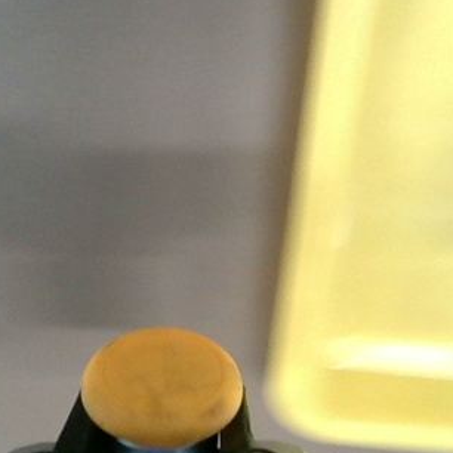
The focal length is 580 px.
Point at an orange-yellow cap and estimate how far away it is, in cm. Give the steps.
Pixel: (163, 387)
Edges: (82, 388), (243, 388)
Span in pixels = 243 - 82 = 161 px
Actual span ≈ 3.7 cm
Depth = focal length · actual span / span in pixels = 580 · 3.7 / 161 = 13.3 cm
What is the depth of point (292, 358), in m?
0.259
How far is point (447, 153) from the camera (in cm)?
22.2
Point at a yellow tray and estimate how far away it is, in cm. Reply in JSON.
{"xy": [419, 219], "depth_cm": 23.9}
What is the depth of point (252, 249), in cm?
25.4
